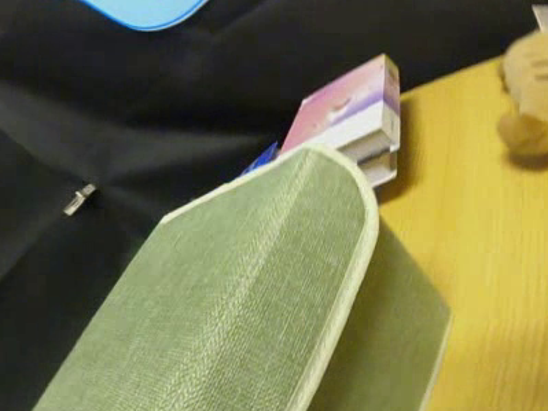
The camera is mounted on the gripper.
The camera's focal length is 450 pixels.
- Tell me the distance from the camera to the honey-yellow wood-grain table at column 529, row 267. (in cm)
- Around 31 cm.
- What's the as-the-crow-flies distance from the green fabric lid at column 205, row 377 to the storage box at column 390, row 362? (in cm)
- Around 14 cm.
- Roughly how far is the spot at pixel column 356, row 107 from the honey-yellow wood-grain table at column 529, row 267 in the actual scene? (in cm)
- Around 29 cm.
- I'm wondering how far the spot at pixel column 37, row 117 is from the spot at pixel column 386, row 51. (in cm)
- Around 84 cm.
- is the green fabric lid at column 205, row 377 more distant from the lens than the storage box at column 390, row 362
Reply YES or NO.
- NO.
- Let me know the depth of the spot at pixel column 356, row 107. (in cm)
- Around 52 cm.
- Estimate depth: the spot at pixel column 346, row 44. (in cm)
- Around 74 cm.
